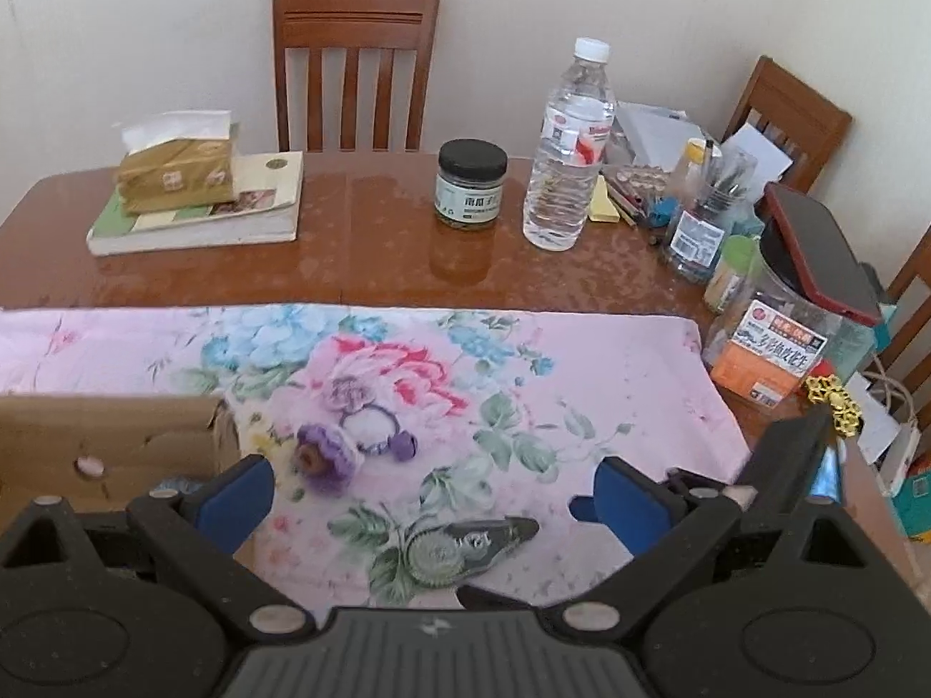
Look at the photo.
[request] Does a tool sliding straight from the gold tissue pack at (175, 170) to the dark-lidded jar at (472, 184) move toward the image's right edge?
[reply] yes
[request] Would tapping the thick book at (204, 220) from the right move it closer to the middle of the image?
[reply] no
